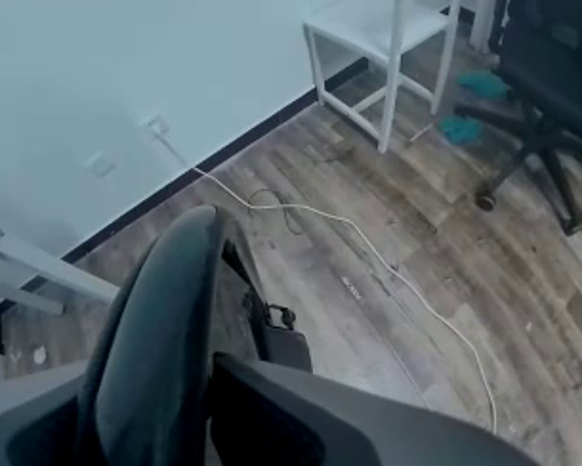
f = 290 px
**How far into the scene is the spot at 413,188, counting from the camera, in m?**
1.163 metres

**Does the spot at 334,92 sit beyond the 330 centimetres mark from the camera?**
No

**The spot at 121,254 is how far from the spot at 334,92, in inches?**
50.6 inches

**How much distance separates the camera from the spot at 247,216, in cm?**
116.9 centimetres

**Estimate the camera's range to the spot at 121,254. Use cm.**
114.3 centimetres

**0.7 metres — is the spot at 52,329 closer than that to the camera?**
No

